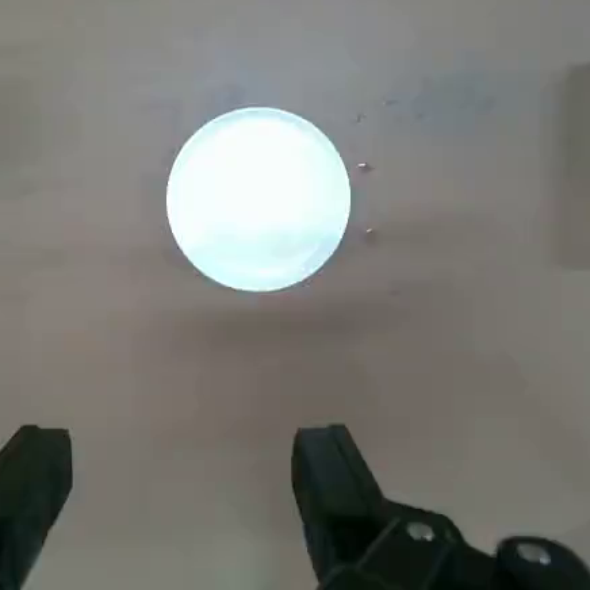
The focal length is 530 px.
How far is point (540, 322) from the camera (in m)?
0.549
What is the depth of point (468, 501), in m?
0.602
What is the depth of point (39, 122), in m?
0.545
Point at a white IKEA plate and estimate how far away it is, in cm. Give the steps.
Position in the image: (259, 184)
Edge pixels: (258, 107), (258, 291)
Span in the image = 291 − 107 = 184 px
Real span ≈ 18.4 cm
Depth = focal length × real span ÷ span in the image = 530 × 18.4 ÷ 184 = 53.0 cm
